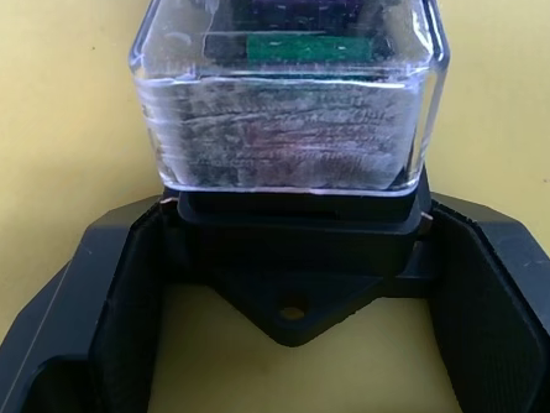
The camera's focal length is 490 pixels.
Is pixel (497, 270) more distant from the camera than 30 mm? Yes.
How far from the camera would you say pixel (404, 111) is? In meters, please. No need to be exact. Approx. 0.07 m.
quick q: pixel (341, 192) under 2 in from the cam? No.
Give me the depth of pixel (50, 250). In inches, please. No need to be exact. Approx. 4 in.
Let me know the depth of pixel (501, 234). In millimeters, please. Approx. 73 mm.
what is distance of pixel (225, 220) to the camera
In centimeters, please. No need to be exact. Approx. 8 cm.
